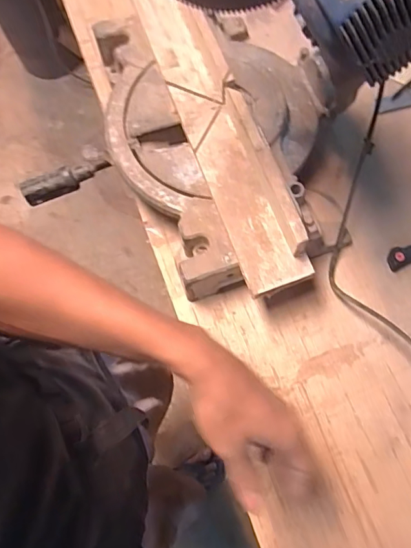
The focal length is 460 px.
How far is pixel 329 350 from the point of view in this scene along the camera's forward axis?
62.1cm

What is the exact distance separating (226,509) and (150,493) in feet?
2.29

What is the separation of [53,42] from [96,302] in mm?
1623

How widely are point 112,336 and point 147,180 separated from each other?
33.3 centimetres

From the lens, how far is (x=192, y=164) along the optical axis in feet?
2.13

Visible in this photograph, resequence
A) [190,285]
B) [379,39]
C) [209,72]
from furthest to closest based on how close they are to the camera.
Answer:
[209,72]
[190,285]
[379,39]

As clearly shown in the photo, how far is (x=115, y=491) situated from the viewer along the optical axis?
19.09 inches

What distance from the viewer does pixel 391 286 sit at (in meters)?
0.65

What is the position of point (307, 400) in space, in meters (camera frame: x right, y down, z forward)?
(0.138, 0.169, 0.602)

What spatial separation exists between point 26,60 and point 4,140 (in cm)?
30.1

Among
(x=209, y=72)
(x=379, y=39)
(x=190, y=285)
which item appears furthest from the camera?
(x=209, y=72)

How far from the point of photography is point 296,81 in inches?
27.12

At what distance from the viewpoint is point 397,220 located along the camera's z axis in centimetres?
67.6

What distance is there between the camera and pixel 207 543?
119.6cm

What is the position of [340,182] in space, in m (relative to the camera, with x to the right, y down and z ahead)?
(0.207, -0.139, 0.689)

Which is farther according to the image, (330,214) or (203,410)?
(330,214)

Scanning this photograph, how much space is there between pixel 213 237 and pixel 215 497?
0.90 m

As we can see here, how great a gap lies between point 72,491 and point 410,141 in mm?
665

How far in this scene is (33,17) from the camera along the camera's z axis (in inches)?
63.80

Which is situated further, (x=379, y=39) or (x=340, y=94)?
(x=340, y=94)

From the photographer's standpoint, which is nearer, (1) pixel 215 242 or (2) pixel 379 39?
(2) pixel 379 39

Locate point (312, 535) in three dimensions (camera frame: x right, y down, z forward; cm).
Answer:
(13.1, 31.8, 54.7)

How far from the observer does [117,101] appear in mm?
691
